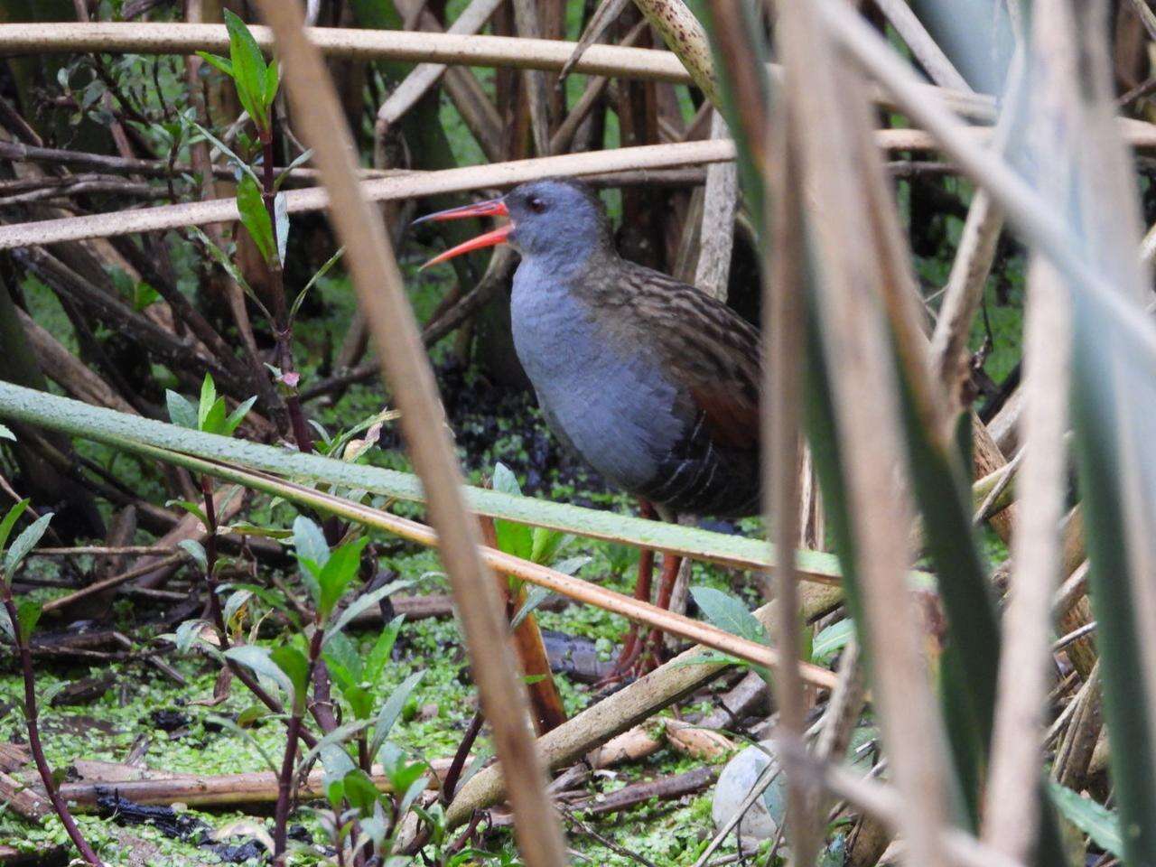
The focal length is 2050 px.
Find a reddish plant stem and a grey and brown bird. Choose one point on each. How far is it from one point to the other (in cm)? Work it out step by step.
Reddish plant stem: pixel (280, 295), depth ≈ 61.0 cm
Grey and brown bird: pixel (627, 363), depth ≈ 76.2 cm
Gap in the image plane ≈ 10.8 cm
Depth gap = 76.2 - 61.0 = 15.2 cm
Straight-line distance = sqrt(gap in the image plane^2 + depth gap^2) = sqrt(10.8^2 + 15.2^2) = 18.6 cm
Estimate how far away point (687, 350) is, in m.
0.765
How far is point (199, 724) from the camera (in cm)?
68.3
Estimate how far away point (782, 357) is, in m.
0.380
